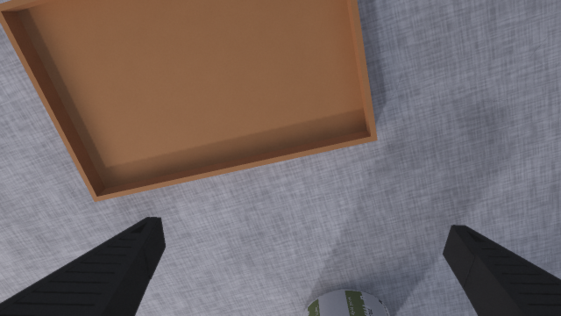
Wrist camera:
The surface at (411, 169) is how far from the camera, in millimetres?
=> 232 mm
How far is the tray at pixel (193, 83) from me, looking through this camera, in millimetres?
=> 210 mm
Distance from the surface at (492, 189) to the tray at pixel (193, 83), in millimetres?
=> 215 mm
